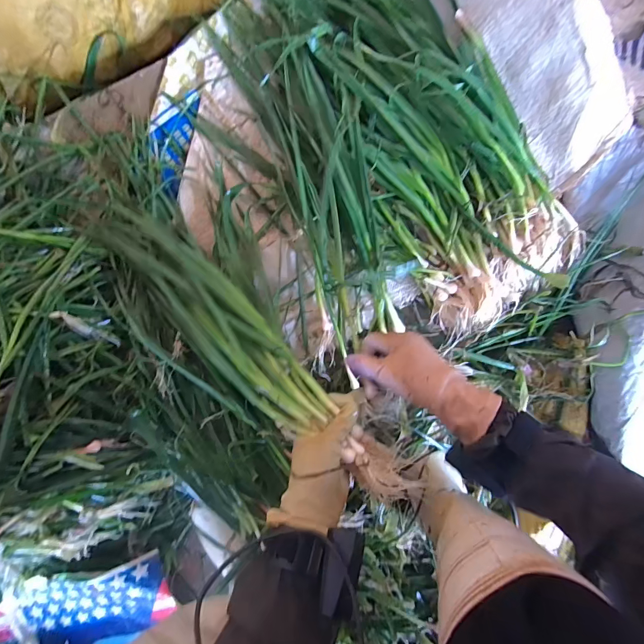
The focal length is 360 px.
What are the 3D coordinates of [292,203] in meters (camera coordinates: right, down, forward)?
(-0.049, -0.196, 0.592)

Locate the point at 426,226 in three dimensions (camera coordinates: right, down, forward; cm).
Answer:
(16.5, -15.0, 56.2)

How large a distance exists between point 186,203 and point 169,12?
1.186 ft

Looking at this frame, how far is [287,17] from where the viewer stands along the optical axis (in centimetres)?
56.7

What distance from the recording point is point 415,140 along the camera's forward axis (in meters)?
0.539

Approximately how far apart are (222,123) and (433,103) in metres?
0.345

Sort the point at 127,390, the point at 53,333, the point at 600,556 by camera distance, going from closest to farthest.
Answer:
1. the point at 600,556
2. the point at 53,333
3. the point at 127,390

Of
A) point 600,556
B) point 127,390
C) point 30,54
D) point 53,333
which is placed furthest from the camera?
point 30,54

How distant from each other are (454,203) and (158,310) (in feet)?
1.581

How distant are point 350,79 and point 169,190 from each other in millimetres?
340

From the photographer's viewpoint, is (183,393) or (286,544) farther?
(183,393)

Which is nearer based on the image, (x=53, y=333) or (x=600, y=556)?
(x=600, y=556)

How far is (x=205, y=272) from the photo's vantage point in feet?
1.628

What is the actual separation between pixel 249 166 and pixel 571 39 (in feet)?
1.621

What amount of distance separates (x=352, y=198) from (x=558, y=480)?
1.409ft

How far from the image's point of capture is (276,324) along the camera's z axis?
1.739 feet

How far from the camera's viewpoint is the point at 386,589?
0.520 m

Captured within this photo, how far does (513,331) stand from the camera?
1.806 ft

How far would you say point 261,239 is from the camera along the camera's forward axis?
1.965ft

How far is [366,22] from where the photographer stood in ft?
1.795

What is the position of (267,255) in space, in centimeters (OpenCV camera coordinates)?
(-9.2, -11.3, 60.6)

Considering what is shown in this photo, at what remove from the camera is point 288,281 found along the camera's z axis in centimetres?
59.8

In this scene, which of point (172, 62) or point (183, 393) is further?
point (172, 62)
